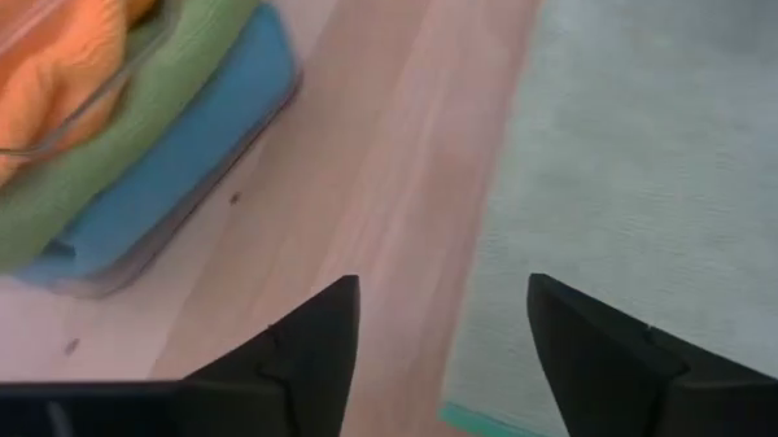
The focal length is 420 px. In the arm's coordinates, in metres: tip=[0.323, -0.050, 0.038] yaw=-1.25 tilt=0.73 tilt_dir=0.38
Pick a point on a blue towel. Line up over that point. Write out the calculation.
Blue towel: pixel (247, 88)
Going straight down, the gripper lands at: (444, 323)
Error right in the picture ≈ -0.076 m
Error up in the picture ≈ 0.092 m
Picture right, in the arm's axes = (cos(yaw), sin(yaw)) = (cos(-1.25), sin(-1.25)) = (0.315, -0.949)
Picture up, in the arm's axes = (-sin(yaw), cos(yaw)) = (0.949, 0.315)
Move = error right · picture right + error up · picture up = -0.076 · (0.315, -0.949) + 0.092 · (0.949, 0.315) = (0.063, 0.101) m
Target = tip + move = (0.323, -0.050) + (0.063, 0.101) = (0.386, 0.051) m
Length of the move = √(0.063² + 0.101²) = 0.119 m
Lined up before the move (within 0.02 m)? 0.119 ≥ 0.02, so no
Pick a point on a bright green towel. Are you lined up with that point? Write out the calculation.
Bright green towel: pixel (39, 201)
Going straight down, the gripper lands at: (444, 323)
Error right in the picture ≈ -0.117 m
Error up in the picture ≈ 0.028 m
Picture right, in the arm's axes = (cos(yaw), sin(yaw)) = (cos(-1.25), sin(-1.25)) = (0.315, -0.949)
Picture up, in the arm's axes = (-sin(yaw), cos(yaw)) = (0.949, 0.315)
Move = error right · picture right + error up · picture up = -0.117 · (0.315, -0.949) + 0.028 · (0.949, 0.315) = (-0.010, 0.120) m
Target = tip + move = (0.323, -0.050) + (-0.010, 0.120) = (0.313, 0.070) m
Length of the move = √((-0.010)² + 0.120²) = 0.120 m
Lined up (within 0.02 m)? 0.120 ≥ 0.02, so no
